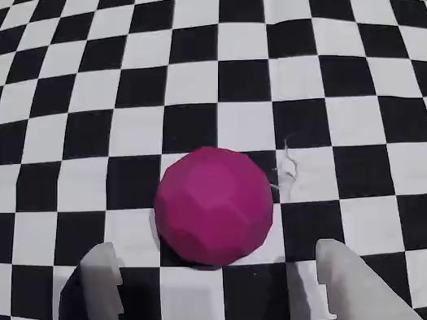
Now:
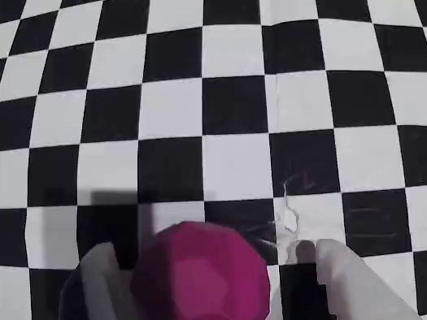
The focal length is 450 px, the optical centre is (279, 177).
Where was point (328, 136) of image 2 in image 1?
[320, 104]
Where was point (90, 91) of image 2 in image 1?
[124, 70]
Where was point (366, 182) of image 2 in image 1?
[353, 138]
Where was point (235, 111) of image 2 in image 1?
[244, 85]
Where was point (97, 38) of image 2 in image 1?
[130, 32]
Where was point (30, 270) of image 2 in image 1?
[58, 213]
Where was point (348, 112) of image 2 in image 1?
[337, 86]
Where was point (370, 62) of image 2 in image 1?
[354, 50]
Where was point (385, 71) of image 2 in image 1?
[366, 56]
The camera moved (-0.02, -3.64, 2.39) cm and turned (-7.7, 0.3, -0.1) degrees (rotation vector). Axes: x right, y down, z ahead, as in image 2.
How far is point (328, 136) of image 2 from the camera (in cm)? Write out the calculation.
Match in image 1: (320, 104)
Lens distortion: small
Corrected for the turn = (320, 104) rotated by (7.7, -0.3, 0.1) degrees = (319, 40)
Shift in y = 40 - 136 = -96 px
Pixels from centre = 40 - 177 = -137 px
Depth = (focal length * move down - pixels from centre * move ahead) / shift = (450 * (-3.64) - (-137) * 2.39) / (-96) = (-1638 - (-327.43)) / (-96) = -1310.57 / (-96) = 13.7 cm
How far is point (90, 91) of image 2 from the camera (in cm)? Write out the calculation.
Match in image 1: (124, 70)
Lens distortion: too large to triangulate
Estimated depth ≈ 13.6 cm
